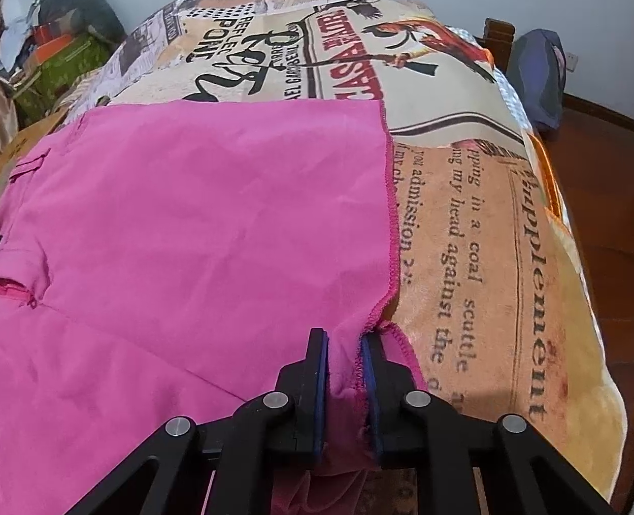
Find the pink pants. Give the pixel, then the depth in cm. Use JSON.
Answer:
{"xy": [195, 232], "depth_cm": 13.8}

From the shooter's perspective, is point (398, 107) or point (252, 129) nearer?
point (252, 129)

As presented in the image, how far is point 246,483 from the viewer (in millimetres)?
49

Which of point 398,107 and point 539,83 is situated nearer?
point 398,107

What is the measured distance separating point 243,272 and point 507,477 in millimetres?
117

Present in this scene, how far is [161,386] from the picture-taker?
0.10m

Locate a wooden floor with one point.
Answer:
(626,171)

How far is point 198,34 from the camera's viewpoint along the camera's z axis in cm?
37.9

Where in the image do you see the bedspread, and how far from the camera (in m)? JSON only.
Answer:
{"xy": [489, 257], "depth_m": 0.132}

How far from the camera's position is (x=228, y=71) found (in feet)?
0.83

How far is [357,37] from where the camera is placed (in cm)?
26.9

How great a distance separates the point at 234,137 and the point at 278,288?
10.3 centimetres

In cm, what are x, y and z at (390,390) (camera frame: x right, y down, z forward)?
(2.0, 3.7, 8.1)

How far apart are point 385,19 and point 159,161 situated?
0.31 meters

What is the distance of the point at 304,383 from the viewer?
0.272 ft

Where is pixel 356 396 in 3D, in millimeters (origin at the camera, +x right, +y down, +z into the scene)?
(12, 45, 93)

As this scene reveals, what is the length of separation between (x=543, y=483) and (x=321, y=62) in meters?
0.32

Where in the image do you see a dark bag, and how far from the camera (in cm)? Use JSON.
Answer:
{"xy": [540, 69], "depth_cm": 79.2}

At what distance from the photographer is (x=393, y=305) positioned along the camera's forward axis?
0.407 ft

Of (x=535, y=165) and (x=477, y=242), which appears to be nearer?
(x=477, y=242)

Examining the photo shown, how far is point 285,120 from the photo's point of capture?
0.19 metres
